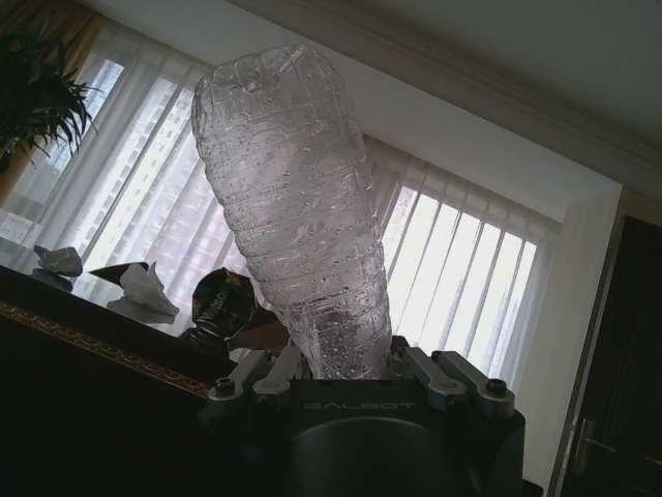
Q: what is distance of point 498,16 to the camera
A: 181.7 centimetres.
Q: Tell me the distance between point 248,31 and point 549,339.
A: 235.9 centimetres.
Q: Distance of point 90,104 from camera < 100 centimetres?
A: No.
